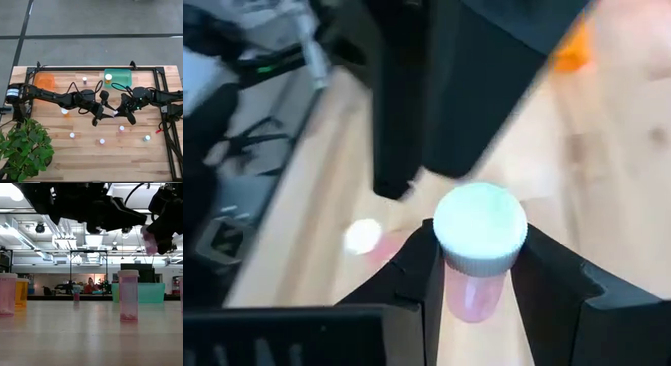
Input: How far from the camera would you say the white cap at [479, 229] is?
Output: 0.088 m, roughly.
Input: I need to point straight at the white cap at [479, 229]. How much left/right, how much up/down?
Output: Approximately 0.003 m to the left and 0.012 m up.
